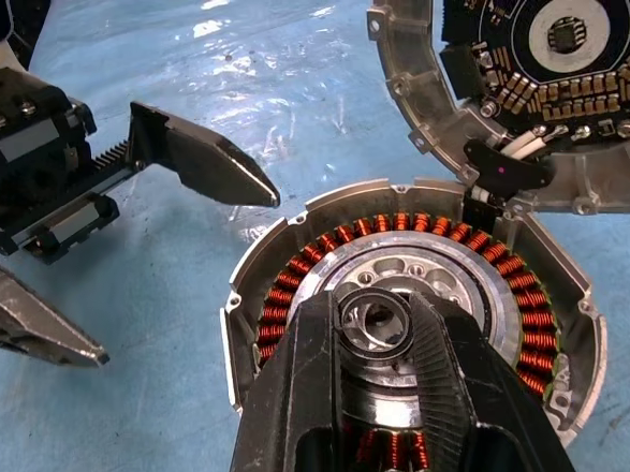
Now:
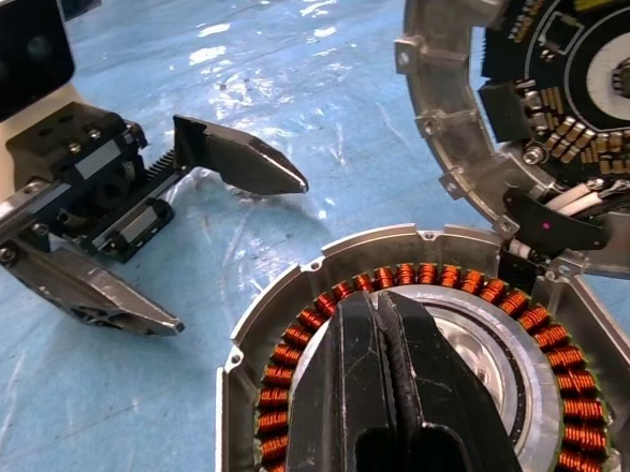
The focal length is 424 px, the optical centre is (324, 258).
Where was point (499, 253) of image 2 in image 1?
[463, 200]
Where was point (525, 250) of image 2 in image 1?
[484, 195]
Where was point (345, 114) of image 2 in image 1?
[346, 88]
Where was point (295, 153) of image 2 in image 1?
[299, 122]
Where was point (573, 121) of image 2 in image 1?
[519, 76]
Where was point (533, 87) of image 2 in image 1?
[485, 48]
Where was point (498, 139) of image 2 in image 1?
[458, 97]
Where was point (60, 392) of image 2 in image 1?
hidden
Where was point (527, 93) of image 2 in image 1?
[481, 54]
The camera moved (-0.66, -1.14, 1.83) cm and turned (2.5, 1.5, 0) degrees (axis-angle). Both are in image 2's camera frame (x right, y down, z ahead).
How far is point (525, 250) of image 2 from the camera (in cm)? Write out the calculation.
In image 1: (484, 195)
Lens distortion: small
With the camera's turn undone = (484, 195) rotated by (-2.5, -1.5, 0) degrees = (471, 214)
Disparity in x = 471 - 525 = -54 px
Pixels from centre = 471 - 324 = 147 px
Depth = (focal length * move right - pixels from centre * move ahead) / disparity = (424 * (-0.66) - 147 * 1.83) / (-54) = (-279.84 - 269.01) / (-54) = -548.85 / (-54) = 10.2 cm
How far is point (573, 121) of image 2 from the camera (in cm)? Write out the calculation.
In image 1: (519, 76)
Lens distortion: small
With the camera's turn undone = (519, 76) rotated by (-2.5, -1.5, 0) degrees = (502, 99)
Disparity in x = 502 - 573 = -71 px
Pixels from centre = 502 - 324 = 178 px
Depth = (focal length * move right - pixels from centre * move ahead) / disparity = (424 * (-0.66) - 178 * 1.83) / (-71) = (-279.84 - 325.74) / (-71) = -605.58 / (-71) = 8.5 cm
